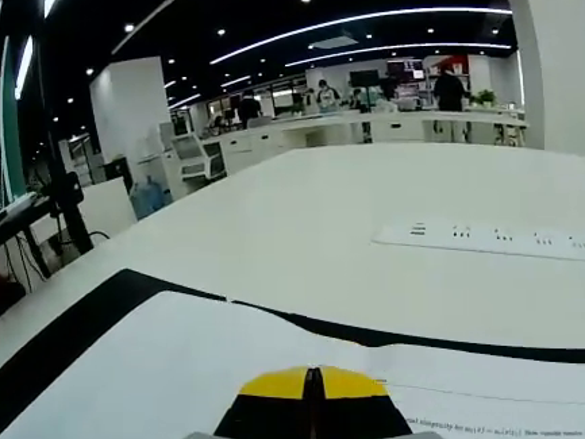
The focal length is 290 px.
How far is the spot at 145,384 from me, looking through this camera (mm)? That's 127 mm.
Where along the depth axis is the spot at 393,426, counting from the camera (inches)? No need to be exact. 2 in from the camera.
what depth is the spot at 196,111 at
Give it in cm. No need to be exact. I'd estimate 523 cm.
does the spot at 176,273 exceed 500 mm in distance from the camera No.
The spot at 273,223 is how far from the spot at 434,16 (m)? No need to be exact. It's about 6.13 m.
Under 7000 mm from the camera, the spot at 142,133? Yes.
